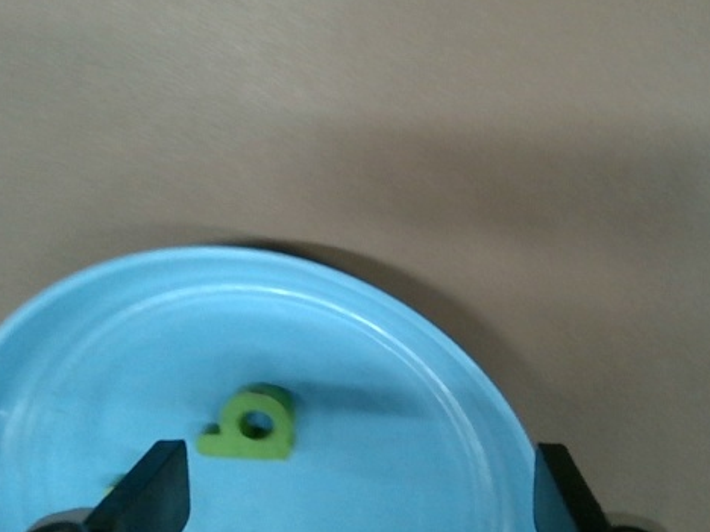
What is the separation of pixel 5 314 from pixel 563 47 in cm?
20.5

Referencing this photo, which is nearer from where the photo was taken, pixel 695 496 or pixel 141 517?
pixel 141 517

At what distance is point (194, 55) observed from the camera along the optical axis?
182 millimetres

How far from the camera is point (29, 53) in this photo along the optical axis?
189 mm

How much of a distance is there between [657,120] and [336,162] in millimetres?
98

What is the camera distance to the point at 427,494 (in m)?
0.20

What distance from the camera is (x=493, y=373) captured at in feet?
0.64

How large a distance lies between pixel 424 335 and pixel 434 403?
0.04 metres

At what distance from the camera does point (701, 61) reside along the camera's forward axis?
16.3cm

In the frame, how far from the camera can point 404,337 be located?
183 millimetres

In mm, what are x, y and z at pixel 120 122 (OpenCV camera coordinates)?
(-74, -46, 190)

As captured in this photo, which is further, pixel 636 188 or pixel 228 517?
pixel 228 517

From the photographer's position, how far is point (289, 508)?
21.2 centimetres

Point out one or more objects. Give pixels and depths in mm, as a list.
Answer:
- blue plate (44,369): 203 mm
- green letter (254,425): 204 mm

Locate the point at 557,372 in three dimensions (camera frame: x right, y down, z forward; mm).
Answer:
(67, 35, 191)

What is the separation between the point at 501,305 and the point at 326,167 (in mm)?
71

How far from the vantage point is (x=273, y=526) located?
21.5cm
